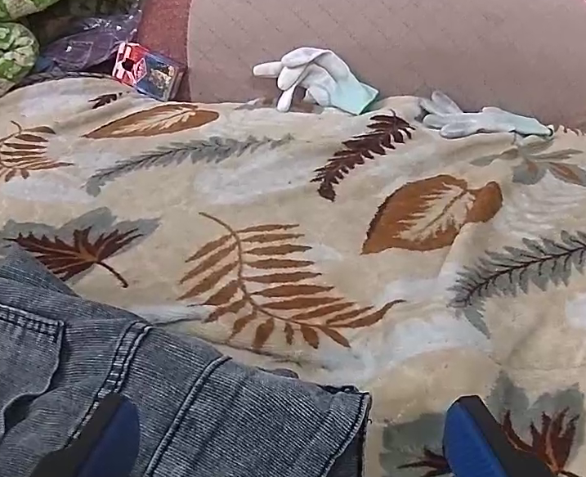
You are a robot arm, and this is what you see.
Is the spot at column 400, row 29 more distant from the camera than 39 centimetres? Yep
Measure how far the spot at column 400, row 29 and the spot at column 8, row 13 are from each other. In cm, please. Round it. 59
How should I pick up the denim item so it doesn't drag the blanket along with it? Pinch a fold of the denim alone and lift it straight up gently, keeping clear of the blanket underneath.
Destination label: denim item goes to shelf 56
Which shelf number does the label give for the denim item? The label says the denim item goes to shelf 56.
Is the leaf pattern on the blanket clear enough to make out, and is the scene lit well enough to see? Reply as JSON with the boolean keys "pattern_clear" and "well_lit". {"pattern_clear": true, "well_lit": true}
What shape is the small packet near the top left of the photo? Rectangular and boxy
